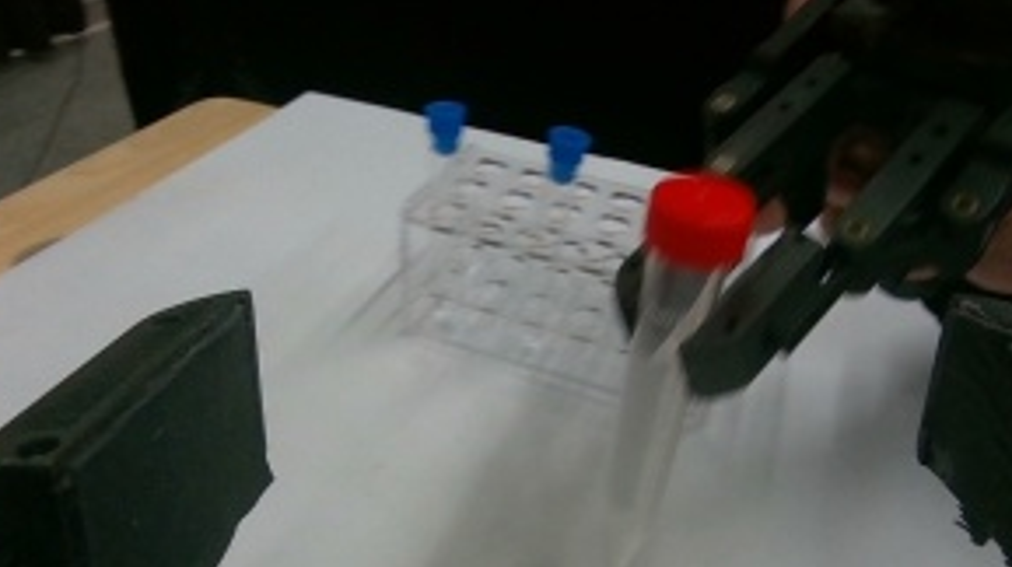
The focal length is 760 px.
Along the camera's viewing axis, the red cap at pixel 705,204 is 149 mm out.
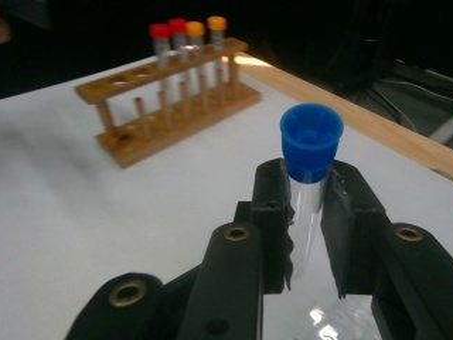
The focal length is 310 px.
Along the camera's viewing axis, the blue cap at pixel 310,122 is 74 mm out.
